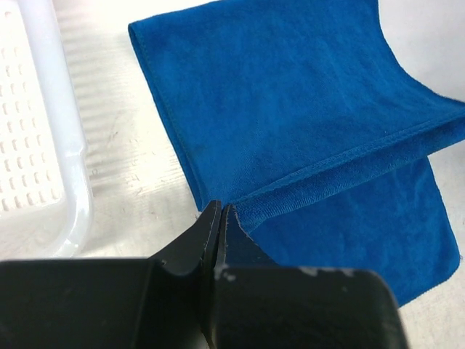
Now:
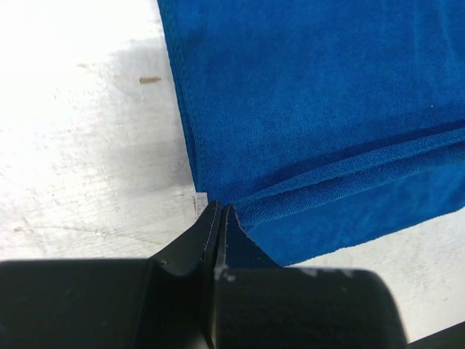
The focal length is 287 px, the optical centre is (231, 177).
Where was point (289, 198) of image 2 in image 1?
moved
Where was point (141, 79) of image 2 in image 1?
hidden
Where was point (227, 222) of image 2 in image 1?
on the gripper
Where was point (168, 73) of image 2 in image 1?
hidden
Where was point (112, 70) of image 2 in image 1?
hidden
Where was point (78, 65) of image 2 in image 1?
hidden
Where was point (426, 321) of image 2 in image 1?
out of view
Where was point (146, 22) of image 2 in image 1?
hidden
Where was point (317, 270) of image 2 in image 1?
on the gripper
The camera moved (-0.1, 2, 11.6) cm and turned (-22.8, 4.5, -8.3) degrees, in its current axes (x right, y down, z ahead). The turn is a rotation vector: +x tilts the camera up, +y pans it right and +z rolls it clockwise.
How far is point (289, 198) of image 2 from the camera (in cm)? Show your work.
Match in image 1: it moved, so can't triangulate
Depth by eye: about 20.2 cm
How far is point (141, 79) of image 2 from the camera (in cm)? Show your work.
Match in image 1: hidden, so can't triangulate
Depth by eye: about 16.7 cm
